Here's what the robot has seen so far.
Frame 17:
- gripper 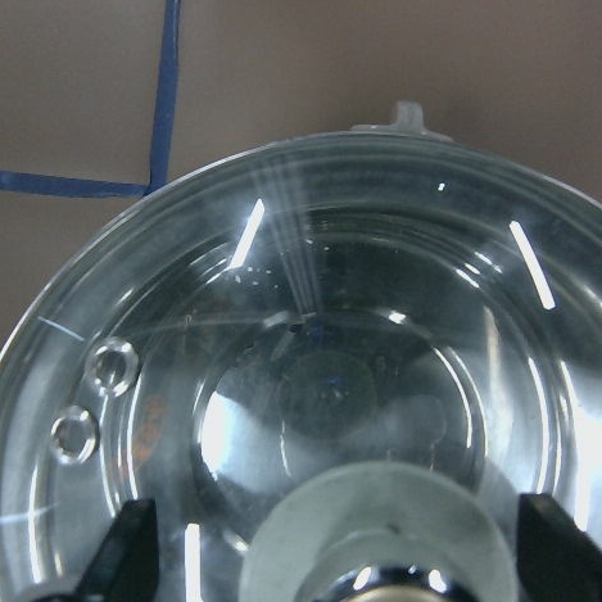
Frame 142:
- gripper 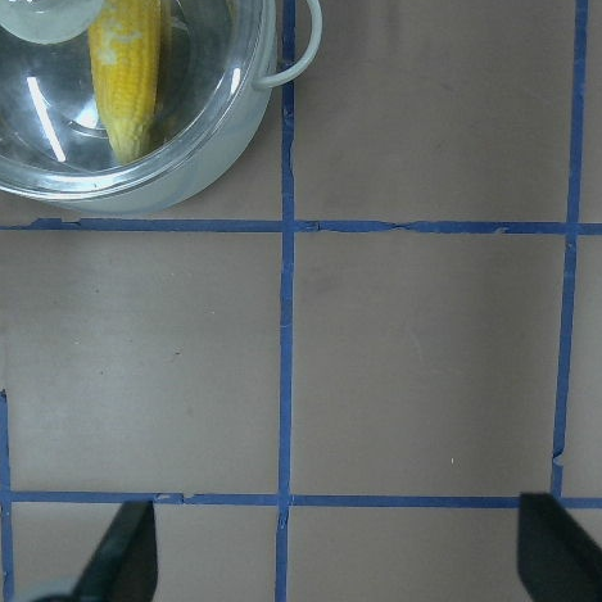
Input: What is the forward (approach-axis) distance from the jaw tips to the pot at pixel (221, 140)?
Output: 24.5 cm
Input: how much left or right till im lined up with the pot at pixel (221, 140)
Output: left: 5.8 cm
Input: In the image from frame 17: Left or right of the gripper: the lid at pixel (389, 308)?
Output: right
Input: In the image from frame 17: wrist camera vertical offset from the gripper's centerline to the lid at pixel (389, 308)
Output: up: 4.2 cm
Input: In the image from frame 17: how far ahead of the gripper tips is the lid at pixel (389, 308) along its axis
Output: 11.2 cm
